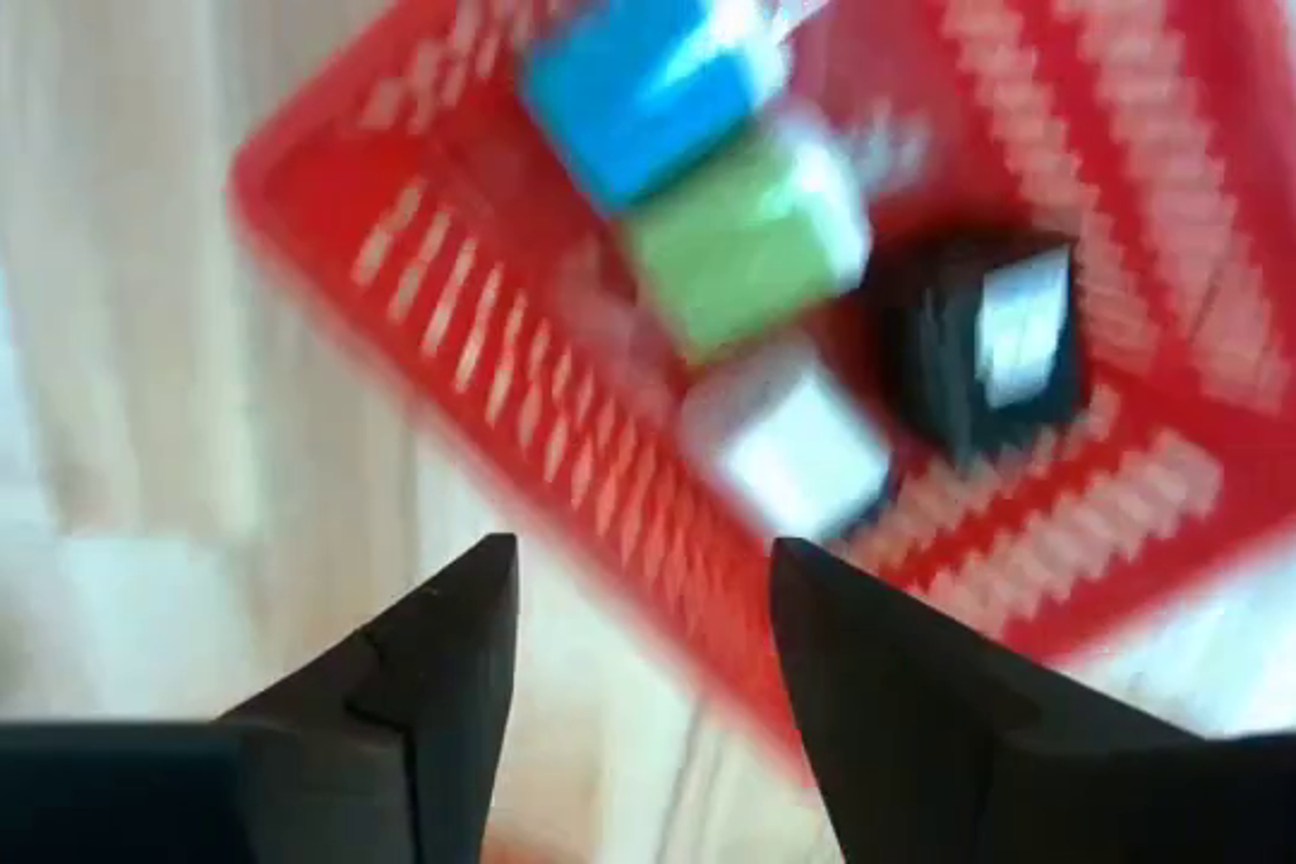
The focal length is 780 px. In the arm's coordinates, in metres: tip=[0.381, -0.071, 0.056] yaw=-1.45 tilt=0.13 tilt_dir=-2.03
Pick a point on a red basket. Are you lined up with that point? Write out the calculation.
Red basket: pixel (1102, 116)
Where the gripper would land: (622, 500)
Offset right in the image ≈ 0.079 m
Offset up in the image ≈ 0.058 m
Image right, in the arm's axes = (cos(yaw), sin(yaw)) = (cos(-1.45), sin(-1.45)) = (0.121, -0.993)
Image up, in the arm's axes = (-sin(yaw), cos(yaw)) = (0.993, 0.121)
Move = offset right × image right + offset up × image up = 0.079 × (0.121, -0.993) + 0.058 × (0.993, 0.121) = (0.067, -0.071) m
New position = tip + move = (0.381, -0.071) + (0.067, -0.071) = (0.448, -0.142) m
Distance to move = √(0.067² + (-0.071)²) = 0.098 m
Lined up (within 0.02 m)? 0.098 ≥ 0.02, so no
